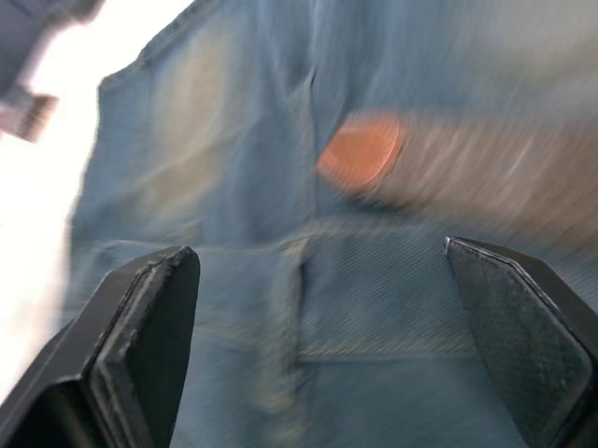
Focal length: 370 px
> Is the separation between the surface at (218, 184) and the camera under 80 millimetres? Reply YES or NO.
NO.
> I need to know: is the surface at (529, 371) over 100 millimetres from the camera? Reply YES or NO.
NO.
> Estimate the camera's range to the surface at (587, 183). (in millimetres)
Somewhere near 84 millimetres.
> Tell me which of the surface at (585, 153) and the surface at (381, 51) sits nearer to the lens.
The nearer one is the surface at (585, 153).
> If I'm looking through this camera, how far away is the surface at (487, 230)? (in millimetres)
Maybe 94 millimetres.
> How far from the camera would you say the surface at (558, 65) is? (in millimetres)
Roughly 107 millimetres.
